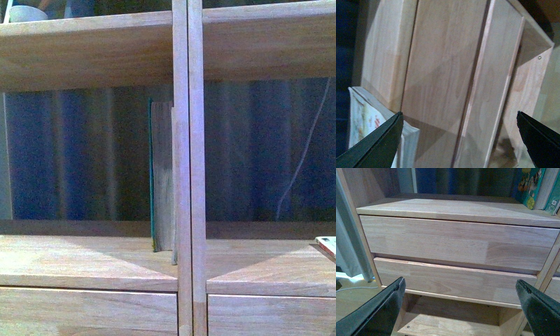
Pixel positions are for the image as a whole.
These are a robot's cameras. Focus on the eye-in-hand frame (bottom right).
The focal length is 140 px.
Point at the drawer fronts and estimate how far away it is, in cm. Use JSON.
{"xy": [455, 243], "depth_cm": 39.9}
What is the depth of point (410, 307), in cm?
85.3
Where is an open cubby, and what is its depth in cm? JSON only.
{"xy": [448, 318], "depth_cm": 78.8}
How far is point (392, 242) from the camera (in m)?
0.437
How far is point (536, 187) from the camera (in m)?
0.386
